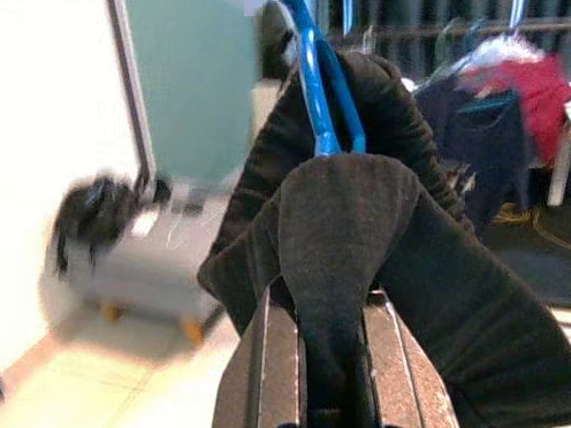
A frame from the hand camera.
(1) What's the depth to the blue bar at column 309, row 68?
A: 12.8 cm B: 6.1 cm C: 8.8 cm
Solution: A
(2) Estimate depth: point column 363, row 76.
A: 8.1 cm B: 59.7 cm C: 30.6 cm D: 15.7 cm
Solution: D
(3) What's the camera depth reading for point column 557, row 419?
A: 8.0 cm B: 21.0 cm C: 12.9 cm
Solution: C
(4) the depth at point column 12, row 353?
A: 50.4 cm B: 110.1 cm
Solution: B
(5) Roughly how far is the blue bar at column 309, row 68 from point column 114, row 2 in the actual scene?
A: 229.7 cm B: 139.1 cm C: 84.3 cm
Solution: B
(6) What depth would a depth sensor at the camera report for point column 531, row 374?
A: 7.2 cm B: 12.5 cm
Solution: B
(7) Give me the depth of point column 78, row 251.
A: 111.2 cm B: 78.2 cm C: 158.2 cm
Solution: A
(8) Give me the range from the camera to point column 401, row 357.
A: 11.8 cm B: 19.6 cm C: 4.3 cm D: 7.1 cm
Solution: D
